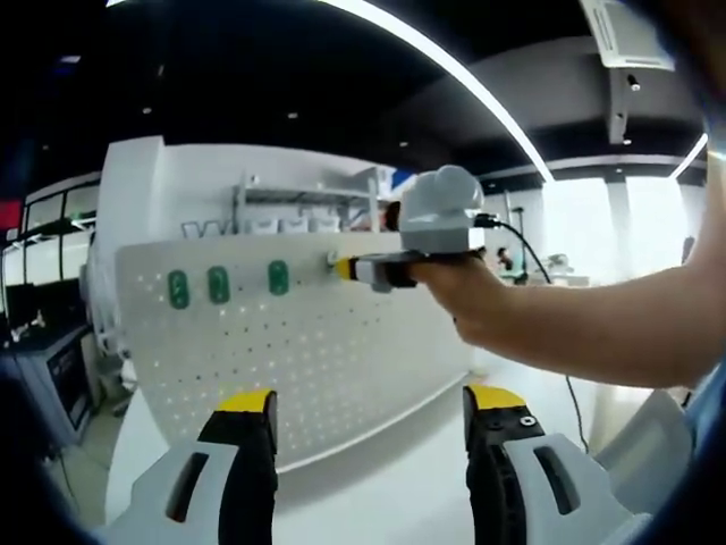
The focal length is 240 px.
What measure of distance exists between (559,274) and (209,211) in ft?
14.886

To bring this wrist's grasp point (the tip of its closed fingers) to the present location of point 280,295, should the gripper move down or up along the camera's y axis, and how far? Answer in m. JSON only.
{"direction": "up", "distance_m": 0.027}

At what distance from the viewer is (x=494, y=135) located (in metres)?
2.782

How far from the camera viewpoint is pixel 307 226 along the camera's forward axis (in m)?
2.275

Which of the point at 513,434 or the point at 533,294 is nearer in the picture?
the point at 513,434

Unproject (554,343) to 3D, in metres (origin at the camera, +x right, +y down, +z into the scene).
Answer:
(0.132, 0.046, 0.127)

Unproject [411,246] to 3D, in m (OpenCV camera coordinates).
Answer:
(0.039, -0.027, 0.210)

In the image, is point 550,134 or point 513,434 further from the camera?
point 550,134

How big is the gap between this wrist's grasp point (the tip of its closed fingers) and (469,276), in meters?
0.116

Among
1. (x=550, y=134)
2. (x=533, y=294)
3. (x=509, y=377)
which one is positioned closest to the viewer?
(x=533, y=294)

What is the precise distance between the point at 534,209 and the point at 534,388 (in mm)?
5300

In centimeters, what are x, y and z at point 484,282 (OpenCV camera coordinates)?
(9.4, 0.4, 17.6)

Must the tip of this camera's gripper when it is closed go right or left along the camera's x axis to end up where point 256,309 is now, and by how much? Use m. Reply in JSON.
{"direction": "left", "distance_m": 0.133}

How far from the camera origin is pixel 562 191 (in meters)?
3.607

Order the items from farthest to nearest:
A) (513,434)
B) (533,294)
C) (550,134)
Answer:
(550,134)
(533,294)
(513,434)

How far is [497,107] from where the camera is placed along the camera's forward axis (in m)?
1.731

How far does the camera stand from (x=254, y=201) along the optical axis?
7.847 ft

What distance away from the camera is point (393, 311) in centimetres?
40.8

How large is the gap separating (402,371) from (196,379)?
1.147 feet

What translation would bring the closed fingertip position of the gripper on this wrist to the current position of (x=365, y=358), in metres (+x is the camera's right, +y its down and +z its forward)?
(0.001, 0.081, 0.254)

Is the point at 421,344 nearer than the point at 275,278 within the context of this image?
No

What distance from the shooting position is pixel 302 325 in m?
0.311

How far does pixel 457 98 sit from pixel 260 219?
2.485 m

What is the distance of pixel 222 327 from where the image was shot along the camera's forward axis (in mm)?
248

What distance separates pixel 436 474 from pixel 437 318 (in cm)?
31.0

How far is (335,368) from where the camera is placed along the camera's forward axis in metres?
0.344

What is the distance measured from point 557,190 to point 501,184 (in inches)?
53.42
